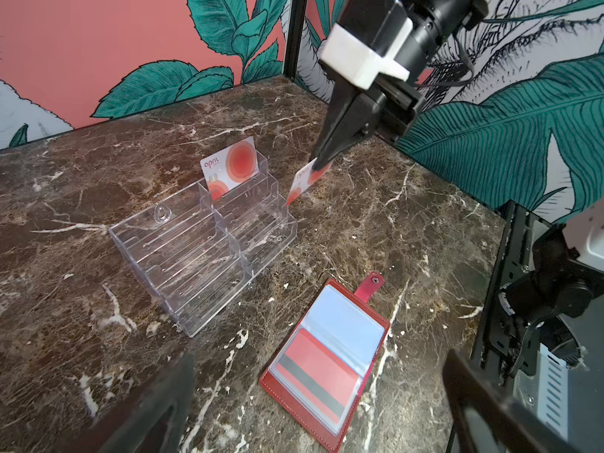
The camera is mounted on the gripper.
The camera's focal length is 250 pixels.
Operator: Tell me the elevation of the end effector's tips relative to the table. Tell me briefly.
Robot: To bring its tips level with the table, the hand must descend 22.9 cm.
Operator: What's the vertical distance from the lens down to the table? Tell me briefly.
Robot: The camera is 33.1 cm above the table.
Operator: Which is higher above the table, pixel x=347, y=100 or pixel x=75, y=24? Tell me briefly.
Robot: Of pixel x=347, y=100 and pixel x=75, y=24, pixel x=347, y=100 is higher.
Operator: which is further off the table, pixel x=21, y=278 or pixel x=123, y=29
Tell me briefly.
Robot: Of pixel x=21, y=278 and pixel x=123, y=29, pixel x=123, y=29 is higher.
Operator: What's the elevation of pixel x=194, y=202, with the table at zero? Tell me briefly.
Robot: Pixel x=194, y=202 is 7.8 cm above the table.
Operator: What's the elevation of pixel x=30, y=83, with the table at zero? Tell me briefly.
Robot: Pixel x=30, y=83 is 6.3 cm above the table.
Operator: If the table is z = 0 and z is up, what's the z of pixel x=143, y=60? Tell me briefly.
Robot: Relative to the table, the height of pixel x=143, y=60 is 6.8 cm.
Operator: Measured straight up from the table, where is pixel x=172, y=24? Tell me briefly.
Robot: Relative to the table, the height of pixel x=172, y=24 is 12.3 cm.
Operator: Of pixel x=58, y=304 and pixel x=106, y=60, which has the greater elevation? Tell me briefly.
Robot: The one that's higher is pixel x=106, y=60.
